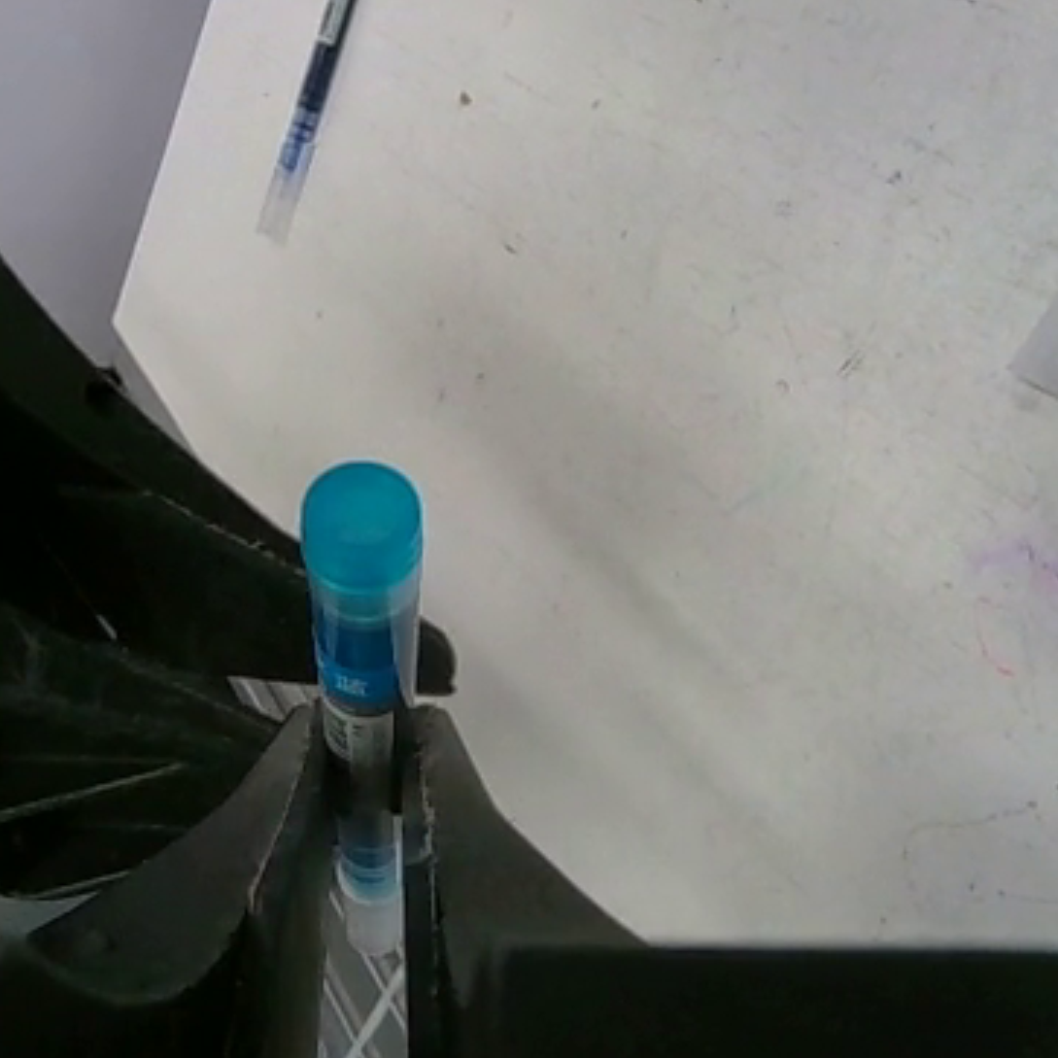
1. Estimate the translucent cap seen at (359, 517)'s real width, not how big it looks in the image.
~10 mm
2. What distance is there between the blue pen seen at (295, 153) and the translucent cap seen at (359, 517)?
~457 mm
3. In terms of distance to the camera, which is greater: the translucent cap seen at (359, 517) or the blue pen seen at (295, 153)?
The blue pen
